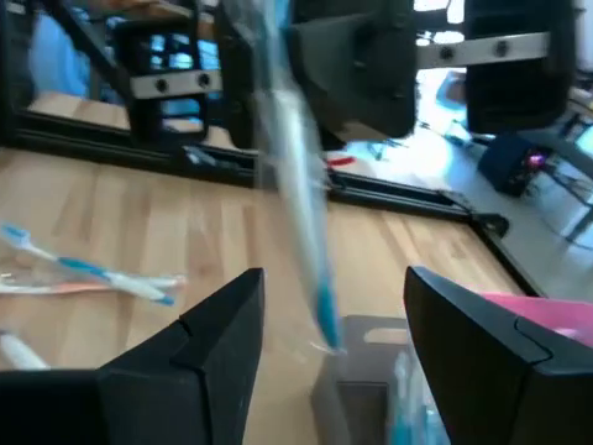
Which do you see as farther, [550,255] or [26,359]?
[550,255]

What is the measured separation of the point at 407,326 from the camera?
34.5cm

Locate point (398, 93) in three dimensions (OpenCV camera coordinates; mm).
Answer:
(37, -47, 145)

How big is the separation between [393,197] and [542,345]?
635mm

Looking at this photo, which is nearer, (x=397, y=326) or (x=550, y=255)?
(x=397, y=326)

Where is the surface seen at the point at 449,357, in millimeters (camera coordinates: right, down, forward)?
(31, 28, 82)

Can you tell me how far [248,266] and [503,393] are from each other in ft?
1.336

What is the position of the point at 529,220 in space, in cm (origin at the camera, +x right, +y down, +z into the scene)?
(180.5, -1.5, 306.2)

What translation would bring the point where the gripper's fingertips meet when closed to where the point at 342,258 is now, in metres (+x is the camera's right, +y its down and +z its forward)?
(0.047, 0.029, 0.416)

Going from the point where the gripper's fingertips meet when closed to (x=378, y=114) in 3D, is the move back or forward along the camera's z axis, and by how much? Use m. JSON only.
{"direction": "forward", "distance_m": 0.035}

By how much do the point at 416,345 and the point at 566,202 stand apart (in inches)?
147.20

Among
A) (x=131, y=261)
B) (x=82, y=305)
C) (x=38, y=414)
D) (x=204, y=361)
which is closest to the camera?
(x=38, y=414)

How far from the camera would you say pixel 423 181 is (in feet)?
2.594

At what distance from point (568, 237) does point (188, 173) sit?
331.3 centimetres

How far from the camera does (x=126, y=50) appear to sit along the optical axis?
18.2 cm

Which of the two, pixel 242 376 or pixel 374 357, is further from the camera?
pixel 374 357

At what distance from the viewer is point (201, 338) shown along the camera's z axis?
0.227 feet

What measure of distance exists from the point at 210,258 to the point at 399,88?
1.133 feet

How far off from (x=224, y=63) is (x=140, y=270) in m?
0.300

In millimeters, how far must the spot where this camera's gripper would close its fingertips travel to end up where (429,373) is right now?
30

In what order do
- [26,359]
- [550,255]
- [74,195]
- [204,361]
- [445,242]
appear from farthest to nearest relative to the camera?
[550,255], [445,242], [74,195], [26,359], [204,361]

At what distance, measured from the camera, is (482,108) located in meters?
0.169

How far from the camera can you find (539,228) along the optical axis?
3.009m

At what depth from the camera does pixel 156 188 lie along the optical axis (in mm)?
523

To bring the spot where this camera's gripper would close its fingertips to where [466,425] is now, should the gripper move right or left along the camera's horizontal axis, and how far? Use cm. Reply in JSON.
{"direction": "right", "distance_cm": 1.9}

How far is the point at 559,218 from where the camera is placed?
317.1 cm

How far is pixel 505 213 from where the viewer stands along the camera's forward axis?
3030 mm
